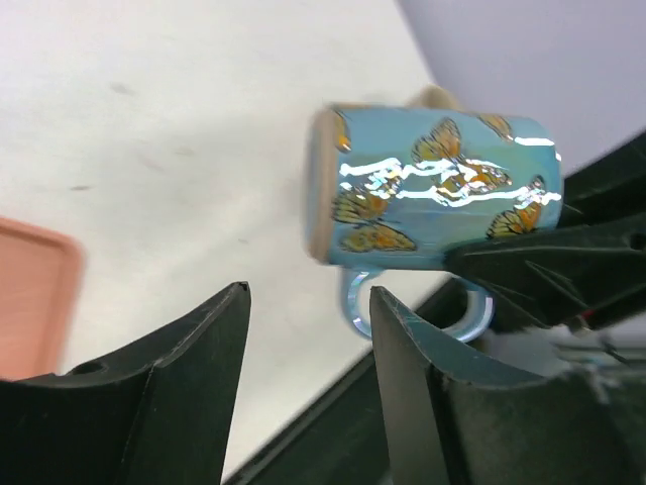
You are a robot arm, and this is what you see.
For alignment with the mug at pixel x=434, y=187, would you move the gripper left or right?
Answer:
Going by the photo, right.
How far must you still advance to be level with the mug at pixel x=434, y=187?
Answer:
About 53 millimetres.
